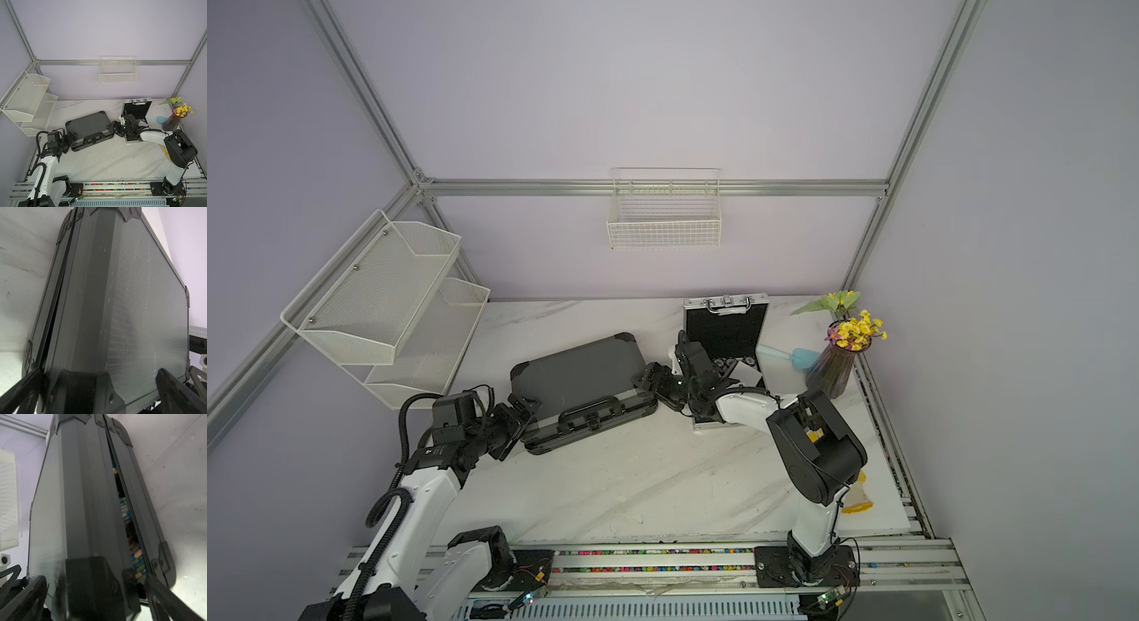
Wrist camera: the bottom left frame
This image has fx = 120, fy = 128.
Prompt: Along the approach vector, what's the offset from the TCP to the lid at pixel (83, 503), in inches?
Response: About 0.8 inches.

